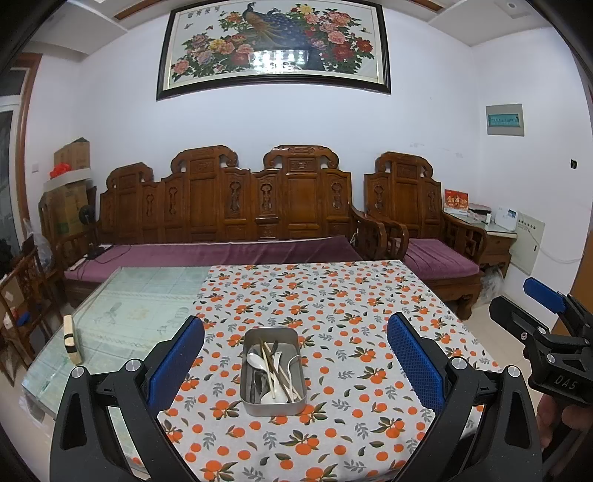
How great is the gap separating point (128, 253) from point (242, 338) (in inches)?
52.68

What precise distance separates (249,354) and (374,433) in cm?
31.8

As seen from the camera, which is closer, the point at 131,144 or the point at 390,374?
the point at 390,374

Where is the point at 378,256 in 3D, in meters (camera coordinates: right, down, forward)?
(0.403, 0.022, 1.065)

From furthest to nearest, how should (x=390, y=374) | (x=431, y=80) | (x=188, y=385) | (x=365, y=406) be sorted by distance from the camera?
(x=431, y=80), (x=390, y=374), (x=188, y=385), (x=365, y=406)

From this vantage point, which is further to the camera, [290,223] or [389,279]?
[290,223]

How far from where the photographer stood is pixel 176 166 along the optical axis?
1.433m

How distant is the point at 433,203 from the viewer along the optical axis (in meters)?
1.570

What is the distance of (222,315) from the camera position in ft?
2.080

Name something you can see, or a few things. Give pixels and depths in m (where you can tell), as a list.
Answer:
- glass-topped table [122, 312]
- orange-patterned tablecloth [334, 308]: 0.675 m
- carved wooden sofa [230, 208]: 1.516 m
- rectangular metal tin [273, 408]: 0.333 m
- small wooden block [72, 339]

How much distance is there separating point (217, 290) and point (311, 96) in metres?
1.426

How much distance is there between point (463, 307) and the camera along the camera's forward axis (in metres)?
1.216

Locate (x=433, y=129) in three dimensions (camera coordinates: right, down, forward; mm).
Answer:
(1130, -1009, 1431)

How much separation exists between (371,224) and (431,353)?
1129mm

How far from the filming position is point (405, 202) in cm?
157.3

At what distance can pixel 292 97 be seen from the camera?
53.03 inches

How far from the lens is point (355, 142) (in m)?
1.483

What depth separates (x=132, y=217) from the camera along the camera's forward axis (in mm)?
1471
